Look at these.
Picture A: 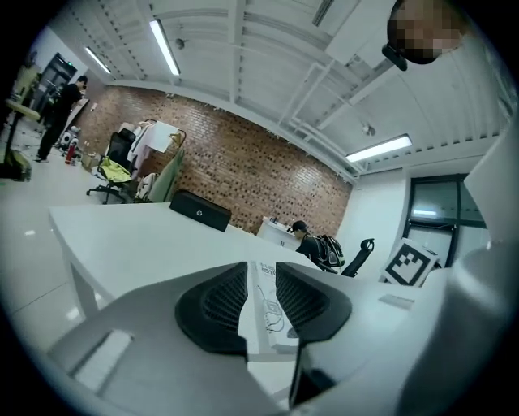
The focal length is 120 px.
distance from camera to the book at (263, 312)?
0.15m
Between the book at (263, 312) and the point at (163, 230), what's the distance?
0.28m
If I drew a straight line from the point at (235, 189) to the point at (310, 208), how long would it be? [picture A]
1.57m
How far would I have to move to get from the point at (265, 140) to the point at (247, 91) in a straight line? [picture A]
1.08m
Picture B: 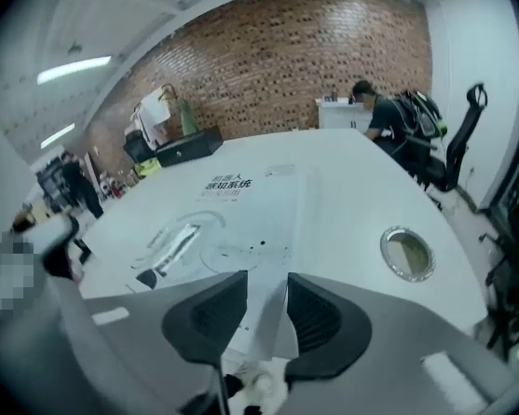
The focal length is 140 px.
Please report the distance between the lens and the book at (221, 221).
0.19m
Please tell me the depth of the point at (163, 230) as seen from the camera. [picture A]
0.25m
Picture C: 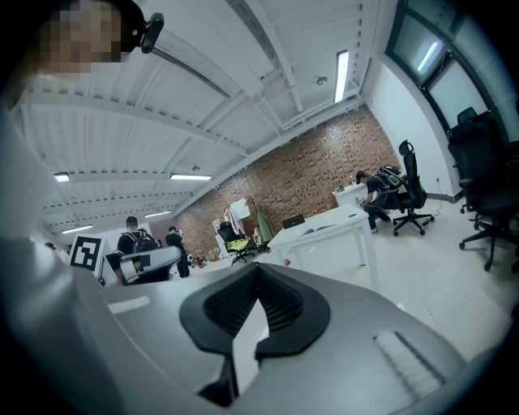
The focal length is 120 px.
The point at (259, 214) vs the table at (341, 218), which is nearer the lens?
the table at (341, 218)
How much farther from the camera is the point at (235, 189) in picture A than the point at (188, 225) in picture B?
1.98m
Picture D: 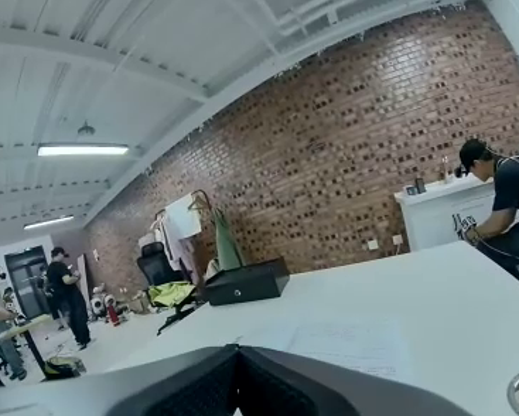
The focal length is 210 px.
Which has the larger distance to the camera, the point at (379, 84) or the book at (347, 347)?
the point at (379, 84)
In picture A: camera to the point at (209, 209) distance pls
0.45m
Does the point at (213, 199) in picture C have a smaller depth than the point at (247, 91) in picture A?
no
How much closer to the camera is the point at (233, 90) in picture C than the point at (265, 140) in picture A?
1.04m
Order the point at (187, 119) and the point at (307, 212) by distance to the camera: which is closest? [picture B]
the point at (307, 212)
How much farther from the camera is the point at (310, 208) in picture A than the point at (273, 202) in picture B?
2.26m
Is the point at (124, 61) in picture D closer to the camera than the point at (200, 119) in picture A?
yes
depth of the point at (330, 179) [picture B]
0.21m
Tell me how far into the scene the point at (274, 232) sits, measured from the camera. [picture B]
0.16m
